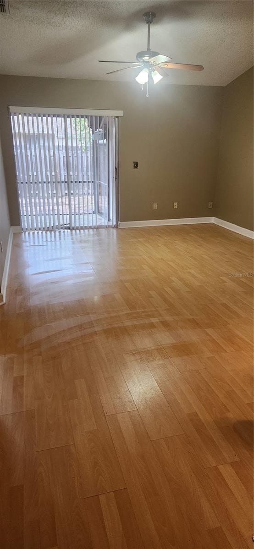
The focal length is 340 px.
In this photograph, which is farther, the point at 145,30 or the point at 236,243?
the point at 236,243

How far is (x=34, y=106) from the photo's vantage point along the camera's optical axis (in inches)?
218

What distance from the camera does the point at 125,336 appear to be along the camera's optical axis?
2699 mm

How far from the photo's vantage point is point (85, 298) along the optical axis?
11.0 ft

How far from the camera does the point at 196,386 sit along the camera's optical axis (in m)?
2.12

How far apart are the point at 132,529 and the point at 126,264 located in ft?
10.7

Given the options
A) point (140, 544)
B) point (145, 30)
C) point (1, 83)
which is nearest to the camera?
point (140, 544)

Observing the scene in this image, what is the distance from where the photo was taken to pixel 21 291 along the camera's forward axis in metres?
3.51

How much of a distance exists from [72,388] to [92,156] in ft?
15.9

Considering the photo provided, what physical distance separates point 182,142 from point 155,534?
6304mm

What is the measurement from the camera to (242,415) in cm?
189

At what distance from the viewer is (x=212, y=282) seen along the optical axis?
3.85 m

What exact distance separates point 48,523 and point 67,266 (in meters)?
3.16

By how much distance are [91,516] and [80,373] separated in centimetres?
96

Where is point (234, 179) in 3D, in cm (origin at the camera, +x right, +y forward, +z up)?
(196, 626, 175)

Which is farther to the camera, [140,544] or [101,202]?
[101,202]

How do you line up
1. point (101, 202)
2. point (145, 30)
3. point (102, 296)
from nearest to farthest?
1. point (102, 296)
2. point (145, 30)
3. point (101, 202)

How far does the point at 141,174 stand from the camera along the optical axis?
639 centimetres

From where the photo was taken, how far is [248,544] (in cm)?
126

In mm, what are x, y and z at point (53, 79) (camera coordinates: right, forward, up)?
(-1184, 5523, 3166)

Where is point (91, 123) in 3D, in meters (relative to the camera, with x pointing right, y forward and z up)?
(-0.61, 5.93, 2.63)

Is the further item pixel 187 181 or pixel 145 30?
pixel 187 181

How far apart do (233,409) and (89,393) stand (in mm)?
835
